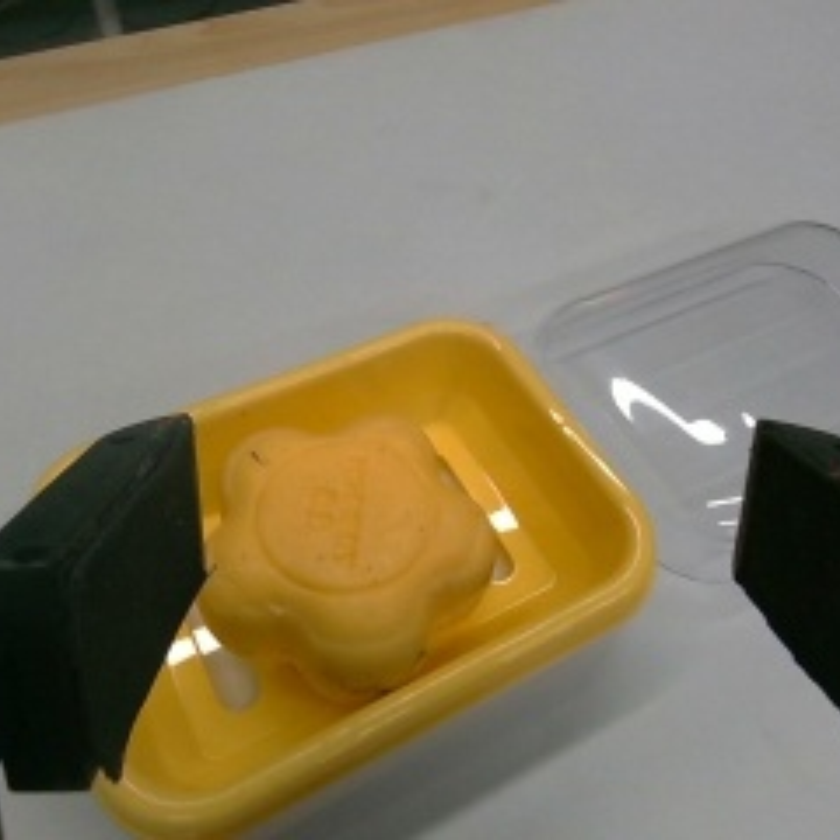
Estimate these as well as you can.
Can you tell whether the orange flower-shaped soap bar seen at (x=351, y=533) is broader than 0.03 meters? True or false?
True
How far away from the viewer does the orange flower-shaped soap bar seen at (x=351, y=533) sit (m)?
Approximately 0.16 meters.
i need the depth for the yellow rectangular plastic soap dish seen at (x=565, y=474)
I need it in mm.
About 189 millimeters from the camera.
